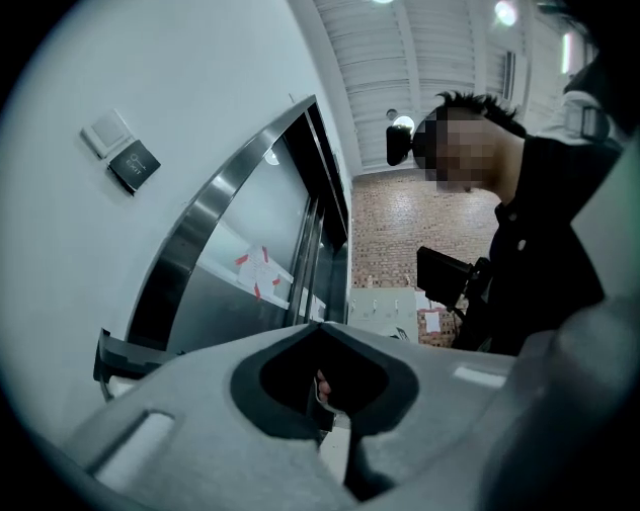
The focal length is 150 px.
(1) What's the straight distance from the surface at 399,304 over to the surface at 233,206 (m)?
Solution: 2.018 m
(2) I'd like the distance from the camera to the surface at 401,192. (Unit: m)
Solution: 3.386 m
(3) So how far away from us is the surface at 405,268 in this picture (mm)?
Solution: 2378 mm
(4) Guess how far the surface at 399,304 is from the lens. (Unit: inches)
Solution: 70.2 in
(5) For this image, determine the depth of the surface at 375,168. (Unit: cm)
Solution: 426.6 cm
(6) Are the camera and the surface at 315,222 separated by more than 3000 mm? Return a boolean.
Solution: False
